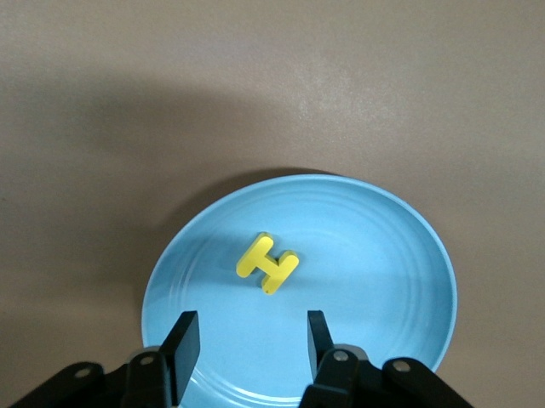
The straight-line distance between the point at column 154, row 207 and the blue plate @ column 409, row 280 is 171 millimeters.
The depth of the blue plate @ column 409, row 280 is 219 millimeters.
The distance separating the point at column 221, row 177 and the point at column 418, row 255 is roughly 134 millimeters.
